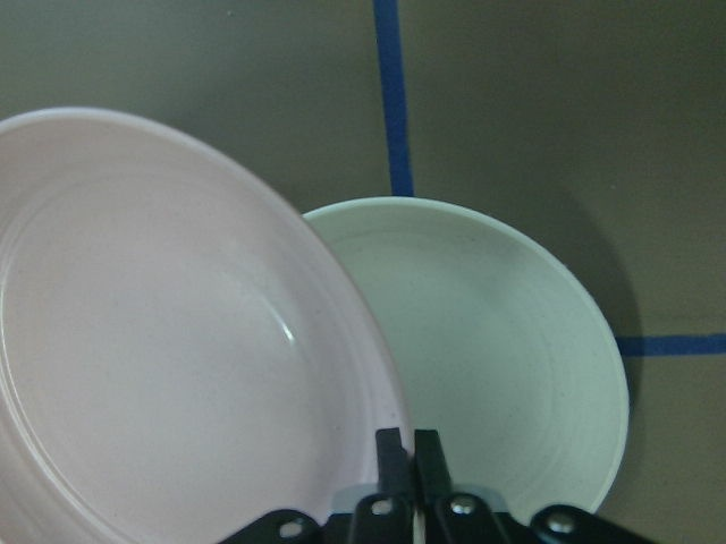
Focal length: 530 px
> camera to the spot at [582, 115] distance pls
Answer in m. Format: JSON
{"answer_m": 0.219}
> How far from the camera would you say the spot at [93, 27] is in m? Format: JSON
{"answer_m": 0.250}
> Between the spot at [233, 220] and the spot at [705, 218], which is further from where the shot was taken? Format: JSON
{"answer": "spot at [705, 218]"}
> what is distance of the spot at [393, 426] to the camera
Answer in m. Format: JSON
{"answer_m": 0.159}
